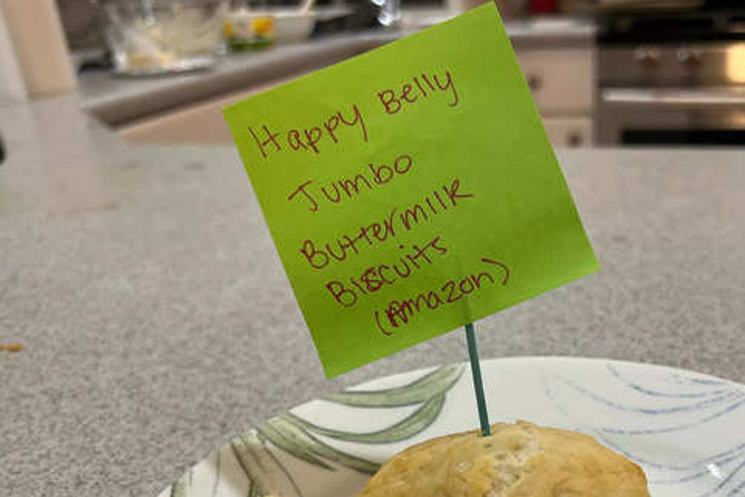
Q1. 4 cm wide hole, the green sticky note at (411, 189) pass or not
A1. no

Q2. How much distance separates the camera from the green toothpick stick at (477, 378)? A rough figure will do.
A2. 30 cm

